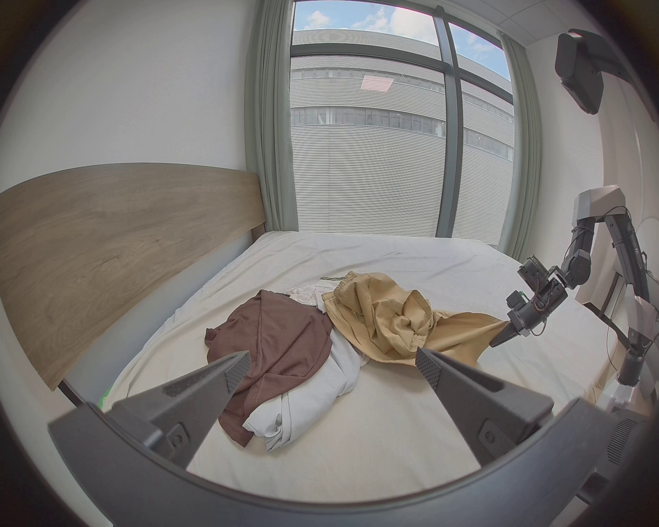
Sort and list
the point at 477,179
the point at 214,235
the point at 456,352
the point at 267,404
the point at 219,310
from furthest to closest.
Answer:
the point at 477,179, the point at 214,235, the point at 219,310, the point at 456,352, the point at 267,404

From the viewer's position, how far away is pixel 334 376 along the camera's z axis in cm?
30.4

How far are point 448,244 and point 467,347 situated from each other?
1.12 m

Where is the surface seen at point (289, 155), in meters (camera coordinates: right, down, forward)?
(-0.290, -0.798, 1.176)

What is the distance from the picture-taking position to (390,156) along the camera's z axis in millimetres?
1318

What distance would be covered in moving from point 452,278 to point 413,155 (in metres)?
1.18

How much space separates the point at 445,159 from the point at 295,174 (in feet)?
4.42

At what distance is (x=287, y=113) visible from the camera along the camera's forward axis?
3.368 feet

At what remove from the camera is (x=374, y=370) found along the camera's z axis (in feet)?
1.14

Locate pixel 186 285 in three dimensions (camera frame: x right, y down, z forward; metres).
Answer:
(-0.557, 0.087, 0.577)

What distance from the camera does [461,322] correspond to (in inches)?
14.41

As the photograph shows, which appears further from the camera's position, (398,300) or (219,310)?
(219,310)

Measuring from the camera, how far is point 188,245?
0.58 m

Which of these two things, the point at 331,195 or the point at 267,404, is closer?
the point at 267,404

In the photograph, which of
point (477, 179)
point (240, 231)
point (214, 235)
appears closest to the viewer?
point (214, 235)

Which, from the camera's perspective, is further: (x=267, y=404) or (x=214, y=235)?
(x=214, y=235)

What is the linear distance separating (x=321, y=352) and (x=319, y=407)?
0.382ft

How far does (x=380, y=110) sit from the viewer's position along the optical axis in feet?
3.82

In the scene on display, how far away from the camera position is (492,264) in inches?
34.06

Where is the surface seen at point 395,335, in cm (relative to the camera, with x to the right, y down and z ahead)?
(14.7, 16.0, 36.4)

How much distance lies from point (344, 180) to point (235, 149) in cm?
87.0

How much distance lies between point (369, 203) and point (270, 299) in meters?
1.27

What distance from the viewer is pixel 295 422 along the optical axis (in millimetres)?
209
